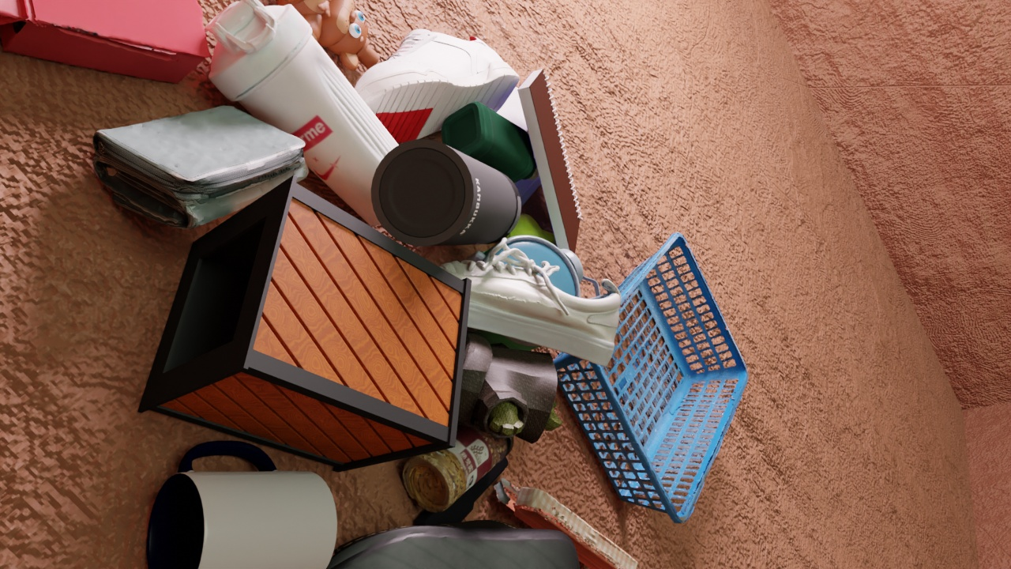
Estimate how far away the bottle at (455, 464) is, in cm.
68.0
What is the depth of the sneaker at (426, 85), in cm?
79.5
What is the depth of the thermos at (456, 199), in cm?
67.3
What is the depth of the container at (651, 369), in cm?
97.5
